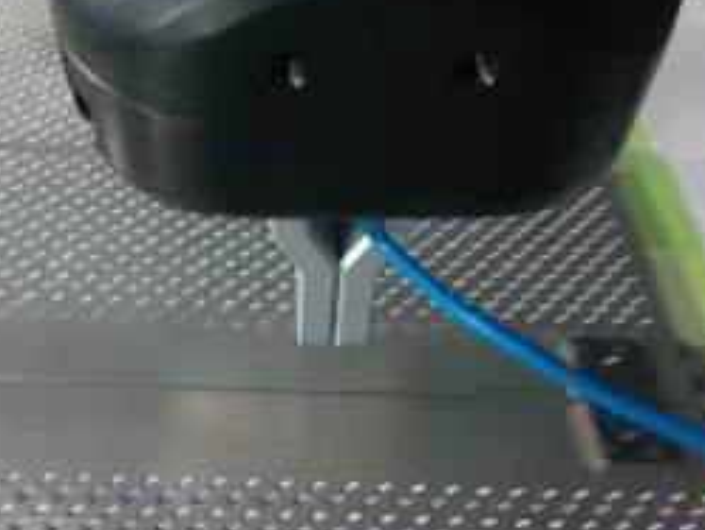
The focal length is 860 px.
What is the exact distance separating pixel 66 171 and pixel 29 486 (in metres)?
0.28

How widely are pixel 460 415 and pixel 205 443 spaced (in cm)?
16.5

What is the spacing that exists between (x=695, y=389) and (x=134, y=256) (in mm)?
400

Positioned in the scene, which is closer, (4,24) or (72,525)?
(72,525)

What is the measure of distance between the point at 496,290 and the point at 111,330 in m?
0.28

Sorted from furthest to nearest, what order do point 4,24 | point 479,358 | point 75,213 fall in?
point 4,24 > point 75,213 > point 479,358

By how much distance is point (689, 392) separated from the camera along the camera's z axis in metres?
0.60

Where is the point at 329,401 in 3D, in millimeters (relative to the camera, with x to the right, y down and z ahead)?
(-15, 88, 557)

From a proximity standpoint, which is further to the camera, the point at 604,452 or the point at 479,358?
the point at 479,358

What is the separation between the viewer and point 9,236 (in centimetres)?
61.6

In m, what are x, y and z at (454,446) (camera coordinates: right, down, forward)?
(0.064, 0.114, 0.547)

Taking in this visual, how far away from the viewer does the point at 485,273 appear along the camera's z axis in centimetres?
65.5

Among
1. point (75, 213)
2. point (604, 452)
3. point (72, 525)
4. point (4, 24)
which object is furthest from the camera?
point (4, 24)

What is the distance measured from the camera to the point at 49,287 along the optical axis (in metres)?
0.59

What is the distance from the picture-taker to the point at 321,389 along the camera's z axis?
56.2 centimetres

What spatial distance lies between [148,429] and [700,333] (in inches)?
15.58

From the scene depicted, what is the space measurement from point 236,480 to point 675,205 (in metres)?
0.44

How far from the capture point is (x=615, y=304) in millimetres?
651

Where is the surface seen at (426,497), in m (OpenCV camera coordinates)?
(0.044, 0.139, 0.518)

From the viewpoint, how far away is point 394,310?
0.62 meters

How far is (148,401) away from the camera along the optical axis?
1.759 ft

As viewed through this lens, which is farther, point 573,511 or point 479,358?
point 479,358

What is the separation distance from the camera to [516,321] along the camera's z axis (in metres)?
0.63
